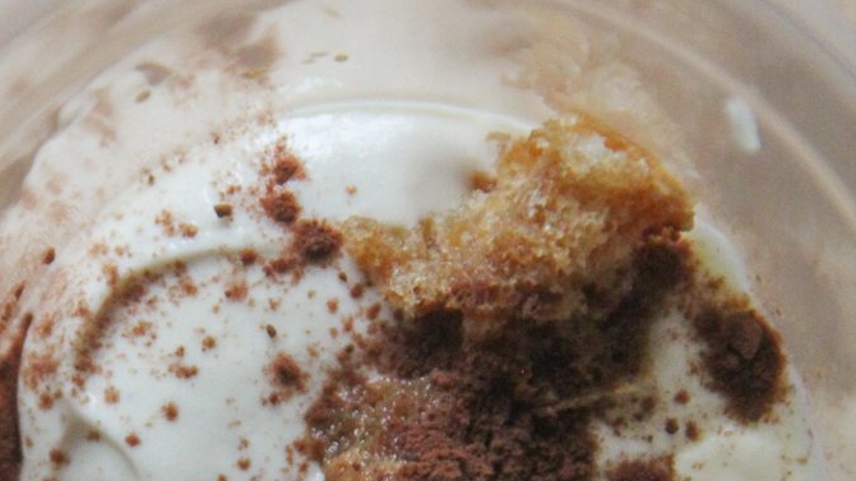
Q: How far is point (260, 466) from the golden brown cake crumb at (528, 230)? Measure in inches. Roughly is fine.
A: 1 inch
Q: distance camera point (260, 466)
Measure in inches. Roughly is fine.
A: 6 inches
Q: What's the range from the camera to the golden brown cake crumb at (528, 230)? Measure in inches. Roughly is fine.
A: 6 inches
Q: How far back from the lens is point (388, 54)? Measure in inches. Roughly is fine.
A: 6 inches
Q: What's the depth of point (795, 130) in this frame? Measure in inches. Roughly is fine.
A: 6 inches
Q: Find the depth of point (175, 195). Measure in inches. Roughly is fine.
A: 6 inches
